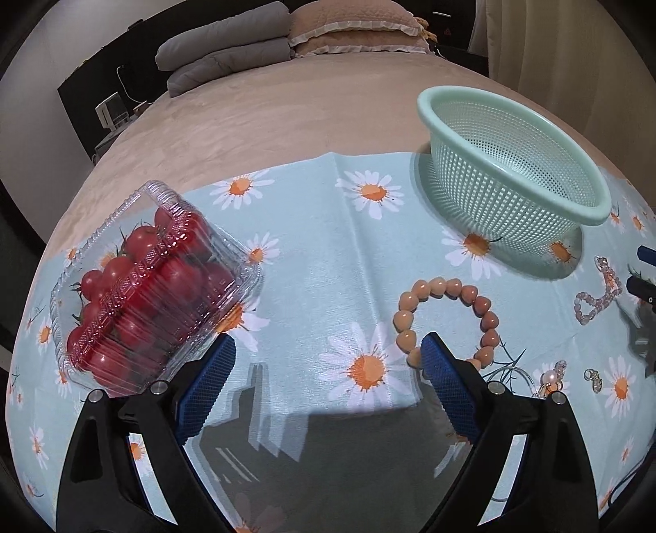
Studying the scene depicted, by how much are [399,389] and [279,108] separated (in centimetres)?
44.0

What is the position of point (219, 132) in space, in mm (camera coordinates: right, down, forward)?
(-180, -223, 350)

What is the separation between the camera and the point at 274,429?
0.390ft

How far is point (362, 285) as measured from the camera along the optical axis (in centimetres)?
16.3

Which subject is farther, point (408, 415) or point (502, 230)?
point (502, 230)

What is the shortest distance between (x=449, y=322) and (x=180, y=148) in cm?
45.7

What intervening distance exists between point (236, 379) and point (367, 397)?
0.079 metres

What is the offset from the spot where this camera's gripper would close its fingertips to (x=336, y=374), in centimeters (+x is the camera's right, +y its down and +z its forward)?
(0.5, 2.6, 0.4)

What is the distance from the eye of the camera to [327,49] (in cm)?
85.9

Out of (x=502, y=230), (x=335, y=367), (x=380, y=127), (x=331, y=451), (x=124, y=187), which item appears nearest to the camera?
(x=331, y=451)

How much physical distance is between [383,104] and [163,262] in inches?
15.44

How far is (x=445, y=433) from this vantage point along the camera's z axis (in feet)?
0.352

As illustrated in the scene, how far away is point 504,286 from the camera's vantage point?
15.4cm

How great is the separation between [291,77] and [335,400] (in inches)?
28.67

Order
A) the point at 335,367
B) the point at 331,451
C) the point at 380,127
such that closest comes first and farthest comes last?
the point at 331,451 → the point at 335,367 → the point at 380,127

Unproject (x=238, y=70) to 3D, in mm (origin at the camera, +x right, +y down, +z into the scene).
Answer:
(-394, -873, 820)

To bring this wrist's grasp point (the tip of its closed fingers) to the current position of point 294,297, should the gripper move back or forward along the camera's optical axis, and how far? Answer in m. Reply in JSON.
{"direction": "forward", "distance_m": 0.035}

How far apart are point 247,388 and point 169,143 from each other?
48.2 centimetres

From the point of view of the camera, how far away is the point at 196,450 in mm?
109

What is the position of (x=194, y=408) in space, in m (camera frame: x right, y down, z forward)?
(-0.046, 0.048, 0.068)

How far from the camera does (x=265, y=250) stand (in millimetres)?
190

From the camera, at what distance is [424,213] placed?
7.74 inches

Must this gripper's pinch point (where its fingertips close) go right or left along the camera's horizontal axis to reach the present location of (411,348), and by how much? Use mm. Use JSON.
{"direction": "right", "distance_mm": 48}

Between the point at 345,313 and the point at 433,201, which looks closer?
the point at 345,313

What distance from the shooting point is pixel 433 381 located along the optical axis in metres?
0.094

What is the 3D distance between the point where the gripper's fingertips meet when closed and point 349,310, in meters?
0.029

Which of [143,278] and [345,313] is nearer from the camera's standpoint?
[143,278]
